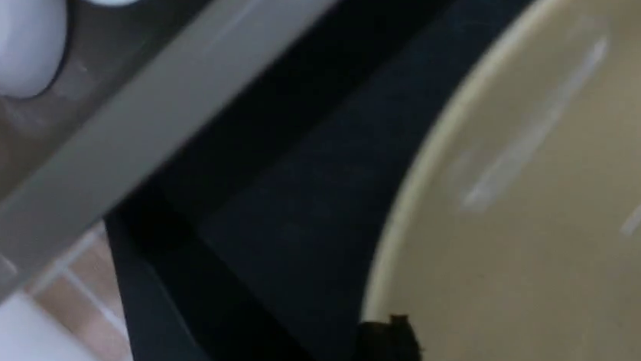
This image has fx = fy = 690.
[INFO] farther from viewpoint the surface at (631, 226) vs the surface at (349, 168): The surface at (349, 168).
[INFO] the surface at (95, 44) camera range: 21.5 cm.
[INFO] farther object (the surface at (126, 25) | the surface at (300, 4)): The surface at (126, 25).
[INFO] the surface at (384, 269) depth from viewpoint: 13.0 cm.
[INFO] Distance (the surface at (300, 4), the surface at (384, 269)): 5.1 cm.
[INFO] depth to the surface at (14, 106): 22.1 cm.
